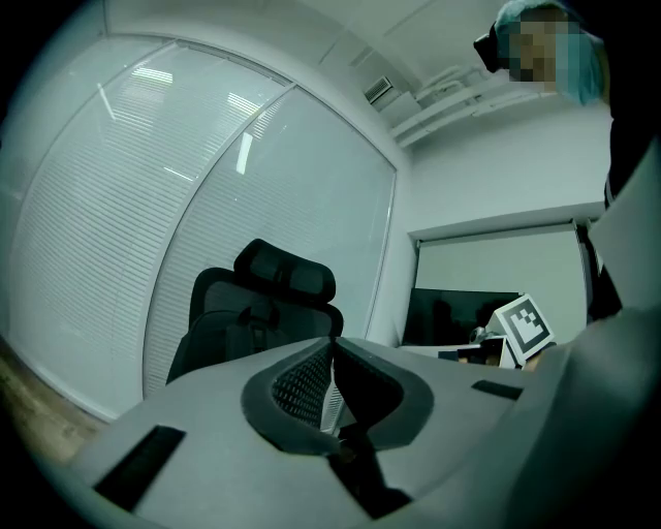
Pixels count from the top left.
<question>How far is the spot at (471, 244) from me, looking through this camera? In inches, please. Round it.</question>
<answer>About 39 inches.</answer>
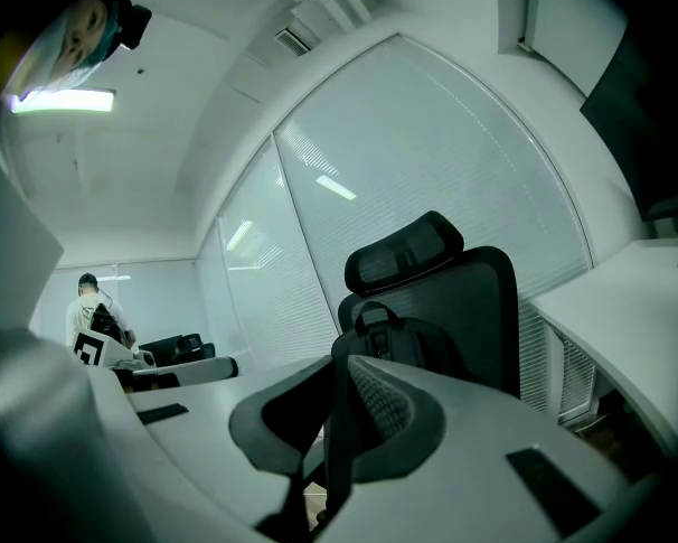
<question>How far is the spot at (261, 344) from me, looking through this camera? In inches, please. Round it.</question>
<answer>About 52 inches.</answer>
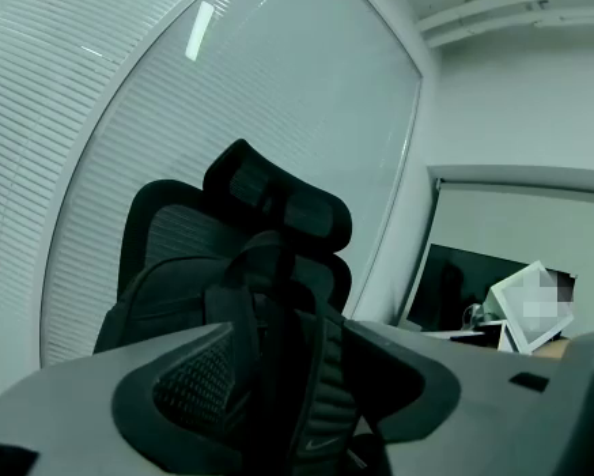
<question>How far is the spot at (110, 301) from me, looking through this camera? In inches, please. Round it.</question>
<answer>About 17 inches.</answer>
